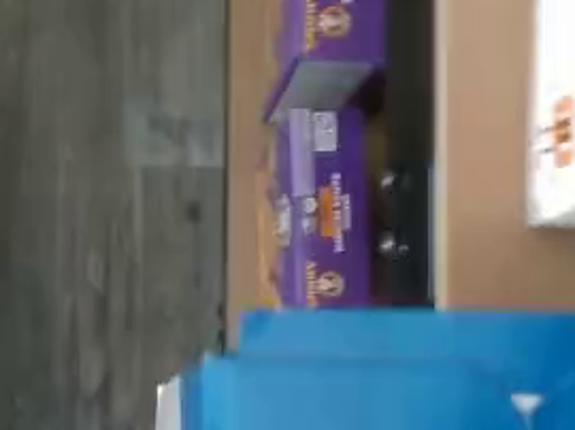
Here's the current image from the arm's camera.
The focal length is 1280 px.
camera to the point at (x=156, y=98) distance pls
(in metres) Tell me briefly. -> Roughly 1.08 m.
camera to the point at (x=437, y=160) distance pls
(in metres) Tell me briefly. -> Roughly 0.36 m.
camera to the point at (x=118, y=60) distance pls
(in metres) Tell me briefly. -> Roughly 1.08 m.
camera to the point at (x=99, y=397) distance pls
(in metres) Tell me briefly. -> Roughly 1.04 m.
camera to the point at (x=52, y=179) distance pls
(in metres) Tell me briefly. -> Roughly 1.06 m.
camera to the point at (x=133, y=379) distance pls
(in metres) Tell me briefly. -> Roughly 1.04 m.
